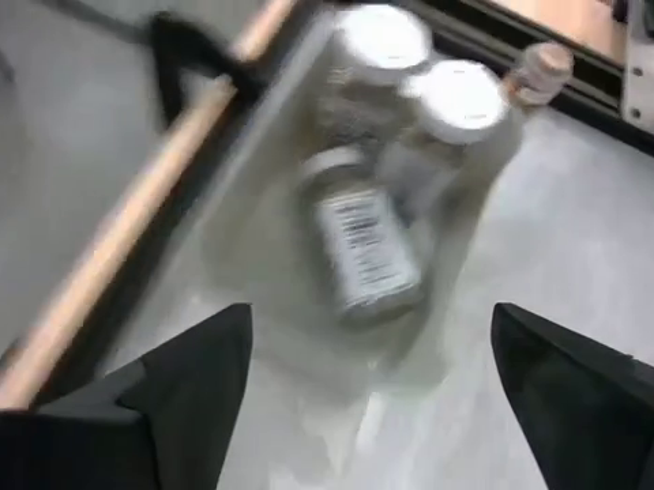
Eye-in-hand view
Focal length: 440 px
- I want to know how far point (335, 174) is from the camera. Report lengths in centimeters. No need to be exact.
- Approximately 29 cm.
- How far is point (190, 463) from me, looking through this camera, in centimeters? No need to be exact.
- 7 cm or so.
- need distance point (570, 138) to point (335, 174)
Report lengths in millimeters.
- About 222 mm.
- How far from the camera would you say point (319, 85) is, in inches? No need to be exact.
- Close to 10 in.
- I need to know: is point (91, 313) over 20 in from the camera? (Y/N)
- N
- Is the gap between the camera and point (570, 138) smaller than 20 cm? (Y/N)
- N
